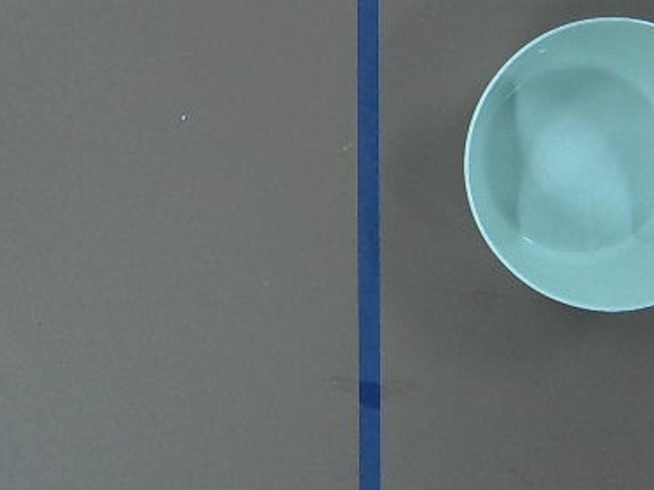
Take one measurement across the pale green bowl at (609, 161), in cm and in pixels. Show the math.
Physical span ≈ 12.7 cm
Edge pixels: (611, 18), (611, 311)
Apparent span = 311 − 18 = 293 px
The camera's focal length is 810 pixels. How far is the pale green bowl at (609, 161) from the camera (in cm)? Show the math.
Distance from the camera = focal length × physical span ÷ apparent span = 810 × 12.7 ÷ 293 = 35.1 cm
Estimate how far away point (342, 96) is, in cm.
38.0
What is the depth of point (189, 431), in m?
0.38
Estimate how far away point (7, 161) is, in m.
0.38
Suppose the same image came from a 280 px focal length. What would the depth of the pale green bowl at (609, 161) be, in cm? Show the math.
Distance from the camera = focal length × physical span ÷ apparent span = 280 × 12.7 ÷ 293 = 12.1 cm
